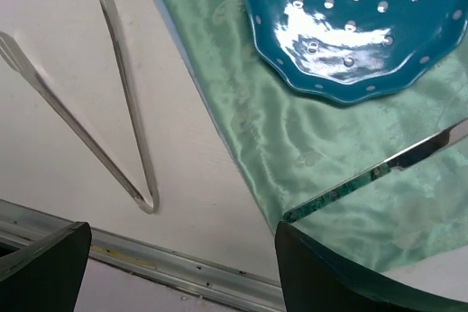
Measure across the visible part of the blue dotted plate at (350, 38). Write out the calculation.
Actual span ≈ 17.6 cm
Edges: (253, 37), (462, 37)
Apparent span = 462 − 253 = 209 px
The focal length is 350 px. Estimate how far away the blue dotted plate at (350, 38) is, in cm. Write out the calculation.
Depth = focal length × actual span ÷ apparent span = 350 × 17.6 ÷ 209 = 29.5 cm
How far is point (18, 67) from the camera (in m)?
0.42
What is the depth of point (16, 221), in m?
0.47
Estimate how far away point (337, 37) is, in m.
0.33
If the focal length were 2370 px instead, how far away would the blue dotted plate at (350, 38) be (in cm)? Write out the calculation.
Depth = focal length × actual span ÷ apparent span = 2370 × 17.6 ÷ 209 = 199.6 cm
